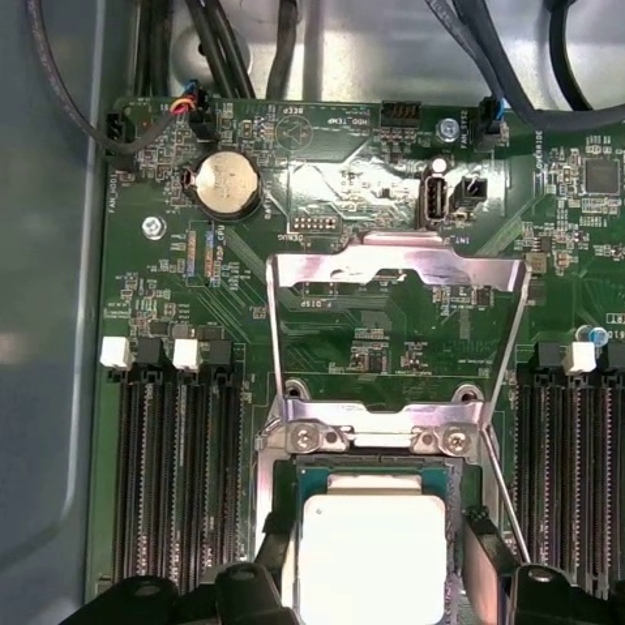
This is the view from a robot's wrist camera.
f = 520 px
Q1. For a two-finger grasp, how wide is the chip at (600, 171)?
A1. That'd be about 0.011 meters.

